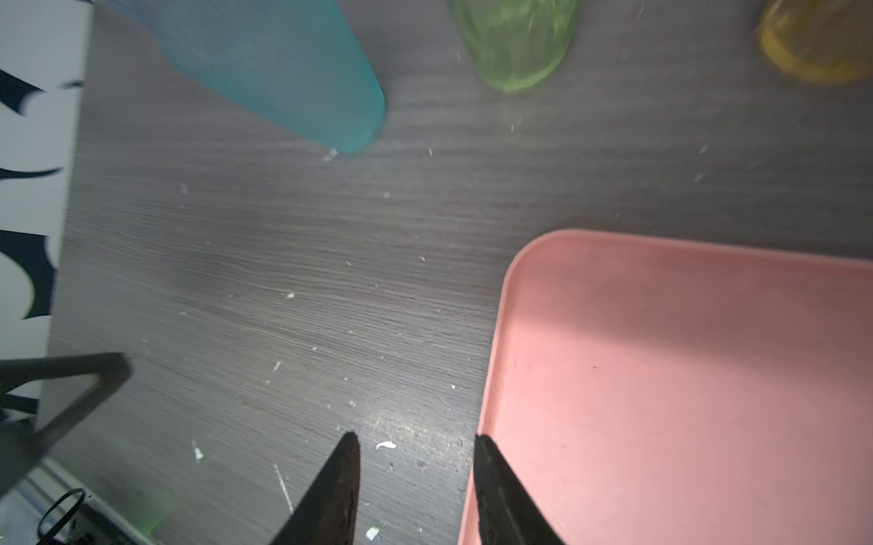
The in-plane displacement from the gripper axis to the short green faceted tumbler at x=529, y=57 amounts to 0.064 meters to the right and 0.112 meters up.
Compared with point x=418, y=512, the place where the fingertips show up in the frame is higher.
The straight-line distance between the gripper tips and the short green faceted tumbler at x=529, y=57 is 0.193 meters.
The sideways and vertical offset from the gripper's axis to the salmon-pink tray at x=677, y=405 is 0.136 meters to the right and 0.041 meters down.
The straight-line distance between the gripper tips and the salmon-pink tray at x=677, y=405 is 0.150 meters.
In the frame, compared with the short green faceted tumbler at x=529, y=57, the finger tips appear lower.
